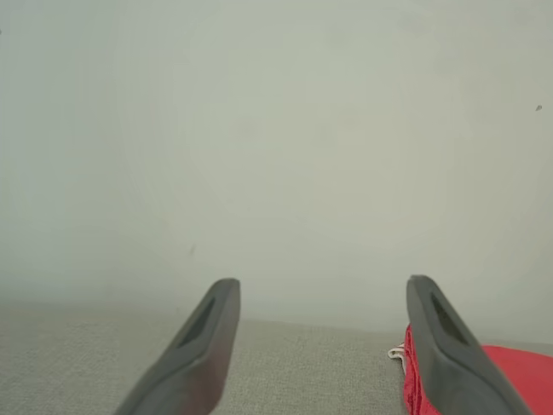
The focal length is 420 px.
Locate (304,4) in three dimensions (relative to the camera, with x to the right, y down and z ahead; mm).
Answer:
(29, -192, 433)

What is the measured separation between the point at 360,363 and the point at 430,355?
0.855ft

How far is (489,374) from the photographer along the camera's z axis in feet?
0.232

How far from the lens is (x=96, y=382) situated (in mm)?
306

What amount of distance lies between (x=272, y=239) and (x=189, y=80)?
0.621 ft

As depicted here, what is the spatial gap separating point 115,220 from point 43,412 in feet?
0.956

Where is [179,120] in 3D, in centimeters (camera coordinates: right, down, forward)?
(-10.2, -9.1, 49.0)

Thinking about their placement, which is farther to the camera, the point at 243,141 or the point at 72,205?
the point at 72,205

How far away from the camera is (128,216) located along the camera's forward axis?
0.536m

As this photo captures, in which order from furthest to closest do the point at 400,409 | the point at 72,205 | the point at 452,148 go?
1. the point at 72,205
2. the point at 452,148
3. the point at 400,409

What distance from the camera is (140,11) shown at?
0.467 meters

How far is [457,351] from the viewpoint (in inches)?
3.05

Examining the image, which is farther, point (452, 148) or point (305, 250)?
point (305, 250)

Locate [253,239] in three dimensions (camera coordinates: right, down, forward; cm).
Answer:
(-2.7, 3.9, 51.1)

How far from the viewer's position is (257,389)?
0.293 meters

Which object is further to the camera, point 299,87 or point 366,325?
point 366,325

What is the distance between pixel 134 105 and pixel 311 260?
0.256 meters

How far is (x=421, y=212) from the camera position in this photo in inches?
18.11

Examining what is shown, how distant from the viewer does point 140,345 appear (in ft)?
1.155

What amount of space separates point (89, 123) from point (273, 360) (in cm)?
34.5

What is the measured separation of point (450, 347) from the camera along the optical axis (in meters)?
0.079

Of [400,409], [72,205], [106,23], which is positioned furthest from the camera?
[72,205]

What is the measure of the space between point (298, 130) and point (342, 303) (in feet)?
0.702
